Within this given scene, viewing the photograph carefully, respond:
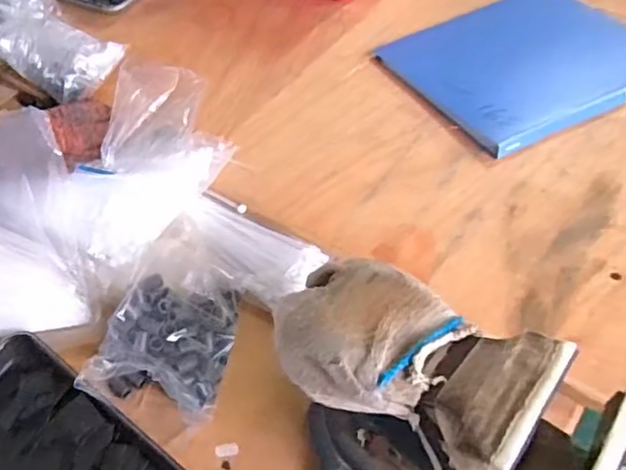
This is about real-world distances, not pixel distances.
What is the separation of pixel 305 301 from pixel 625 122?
1.664 ft

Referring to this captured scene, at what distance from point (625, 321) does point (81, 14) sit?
796 mm

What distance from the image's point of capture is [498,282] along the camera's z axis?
0.61 m

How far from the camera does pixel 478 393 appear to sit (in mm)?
396

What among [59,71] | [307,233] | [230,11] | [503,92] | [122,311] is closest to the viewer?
[122,311]

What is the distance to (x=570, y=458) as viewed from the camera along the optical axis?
1.390 ft

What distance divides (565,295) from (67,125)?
546 millimetres

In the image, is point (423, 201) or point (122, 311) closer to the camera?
point (122, 311)

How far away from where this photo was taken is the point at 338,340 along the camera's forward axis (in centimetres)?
41.9

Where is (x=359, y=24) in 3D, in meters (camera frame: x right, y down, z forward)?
(0.063, -0.309, 0.878)

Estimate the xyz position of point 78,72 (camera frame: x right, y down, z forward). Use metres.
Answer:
(-0.304, -0.212, 0.716)

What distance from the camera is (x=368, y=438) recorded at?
475mm

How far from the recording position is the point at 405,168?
0.69m

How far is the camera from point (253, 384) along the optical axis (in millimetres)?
547

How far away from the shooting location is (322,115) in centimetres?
74.4

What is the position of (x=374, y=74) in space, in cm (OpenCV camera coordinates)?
(7.7, -21.5, 80.4)

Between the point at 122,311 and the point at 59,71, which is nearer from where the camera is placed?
the point at 122,311

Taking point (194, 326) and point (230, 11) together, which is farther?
point (230, 11)

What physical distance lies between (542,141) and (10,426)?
64.3 cm

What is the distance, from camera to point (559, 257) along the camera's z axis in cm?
63.9

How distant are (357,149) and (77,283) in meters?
0.35

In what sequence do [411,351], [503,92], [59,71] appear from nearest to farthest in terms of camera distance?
[411,351] < [59,71] < [503,92]

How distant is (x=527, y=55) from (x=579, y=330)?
40.7 centimetres
